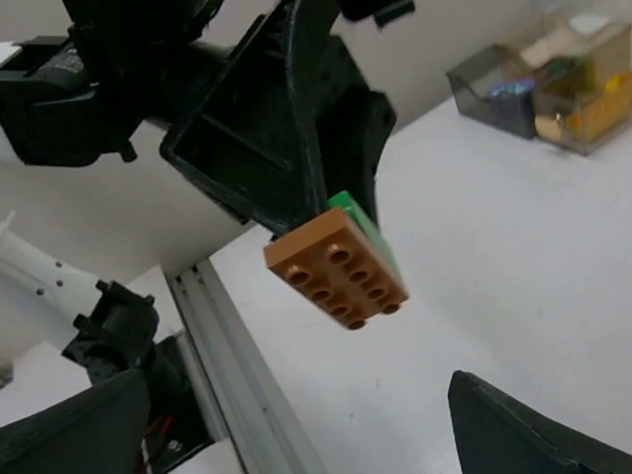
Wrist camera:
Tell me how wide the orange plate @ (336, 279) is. About 3.1 cm.
